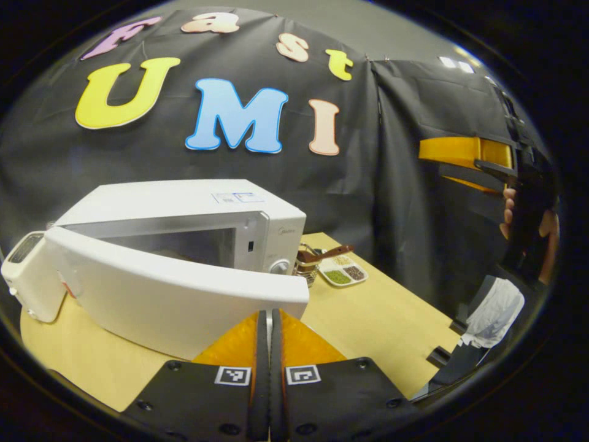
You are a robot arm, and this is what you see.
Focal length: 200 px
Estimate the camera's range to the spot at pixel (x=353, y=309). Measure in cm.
Looks like 48.6 cm.
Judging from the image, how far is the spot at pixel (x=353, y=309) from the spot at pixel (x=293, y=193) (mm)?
~570 mm
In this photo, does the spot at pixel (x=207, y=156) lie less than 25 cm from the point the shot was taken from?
No
